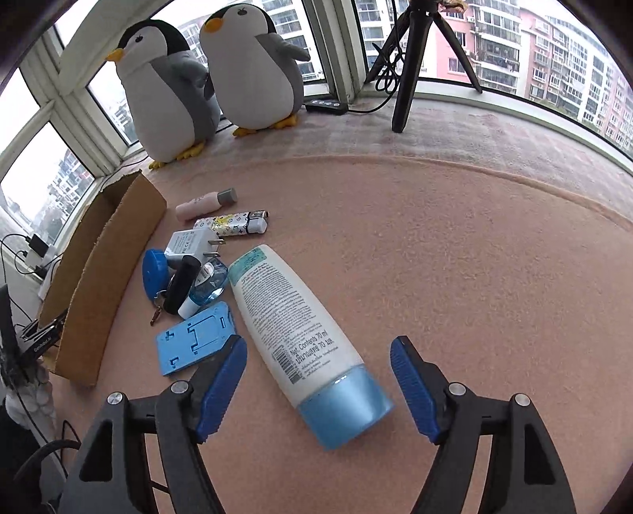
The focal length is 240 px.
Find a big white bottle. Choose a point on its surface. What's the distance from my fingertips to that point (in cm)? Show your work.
Where the fingertips would meet: pixel (320, 341), depth ≈ 12.9 cm
Big white bottle: pixel (315, 365), depth ≈ 11.2 cm
Ahead = object depth - fingertip depth = 11.2 - 12.9 = -1.7 cm
Right of the fingertips ≈ -0.2 cm
Down from the fingertips ≈ 0.7 cm
Straight-line distance = √(ahead² + right² + down²) = √((-1.7)² + (-0.2)² + 0.7²) = 1.8 cm
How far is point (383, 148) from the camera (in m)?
0.229
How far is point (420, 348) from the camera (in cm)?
13.3
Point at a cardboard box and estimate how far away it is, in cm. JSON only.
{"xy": [115, 229], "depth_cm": 19.3}
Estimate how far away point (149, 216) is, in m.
0.241
